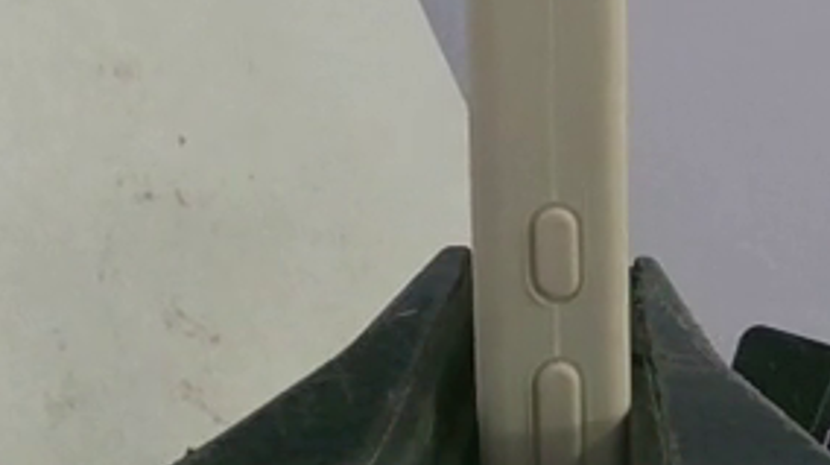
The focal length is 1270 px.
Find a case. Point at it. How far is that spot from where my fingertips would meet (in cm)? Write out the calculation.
Where the fingertips would meet: pixel (554, 276), depth ≈ 14.9 cm
Case: pixel (545, 59), depth ≈ 9.7 cm
Ahead = object depth - fingertip depth = 9.7 - 14.9 = -5.2 cm
Right of the fingertips ≈ 0.1 cm
Down from the fingertips ≈ -2.2 cm
Distance = sqrt(ahead^2 + right^2 + down^2) = sqrt((-5.2)^2 + 0.1^2 + (-2.2)^2) = 5.6 cm
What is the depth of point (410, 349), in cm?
10.8
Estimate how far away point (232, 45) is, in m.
0.582
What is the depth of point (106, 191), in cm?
45.7
